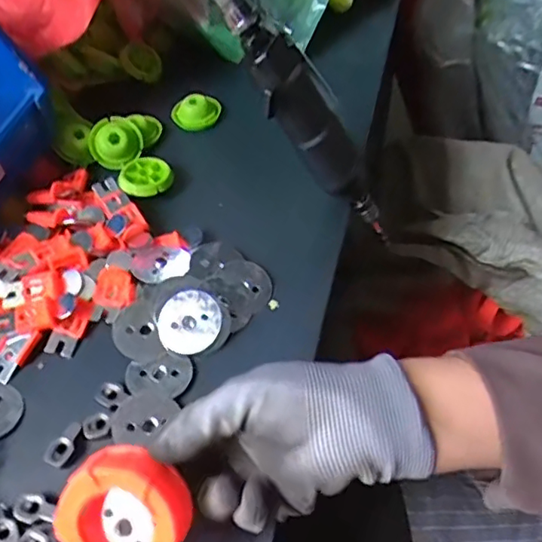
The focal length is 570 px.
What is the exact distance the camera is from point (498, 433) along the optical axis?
310 millimetres

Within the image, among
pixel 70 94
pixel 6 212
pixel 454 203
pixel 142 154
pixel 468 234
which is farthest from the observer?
pixel 454 203

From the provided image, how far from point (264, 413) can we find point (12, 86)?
40.4cm

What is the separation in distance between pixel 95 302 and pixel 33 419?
9.5cm

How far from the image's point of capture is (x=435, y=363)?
1.041 feet

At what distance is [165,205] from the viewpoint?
0.503 m

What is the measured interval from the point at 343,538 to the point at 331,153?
33.0cm

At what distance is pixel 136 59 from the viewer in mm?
608

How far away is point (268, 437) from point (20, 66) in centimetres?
39.2

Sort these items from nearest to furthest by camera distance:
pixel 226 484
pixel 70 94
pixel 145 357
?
pixel 226 484 → pixel 145 357 → pixel 70 94

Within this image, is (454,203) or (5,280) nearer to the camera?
(5,280)

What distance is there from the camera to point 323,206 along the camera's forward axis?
0.490m

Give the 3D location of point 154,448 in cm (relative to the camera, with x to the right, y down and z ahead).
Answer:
(-6.1, 9.3, 29.2)

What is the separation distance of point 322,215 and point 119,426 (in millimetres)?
244

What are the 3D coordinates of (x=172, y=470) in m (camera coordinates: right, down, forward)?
(-0.052, 0.105, 0.291)

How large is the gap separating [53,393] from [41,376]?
1.9cm

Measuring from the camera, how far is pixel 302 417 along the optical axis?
0.285 m

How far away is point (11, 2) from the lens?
20.22 inches

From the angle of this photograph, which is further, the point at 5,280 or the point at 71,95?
the point at 71,95

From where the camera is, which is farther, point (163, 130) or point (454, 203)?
point (454, 203)

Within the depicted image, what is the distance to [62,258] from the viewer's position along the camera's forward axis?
449 mm

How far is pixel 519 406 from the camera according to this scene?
0.310 meters

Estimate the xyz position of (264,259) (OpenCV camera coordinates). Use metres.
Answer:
(-0.006, -0.010, 0.516)
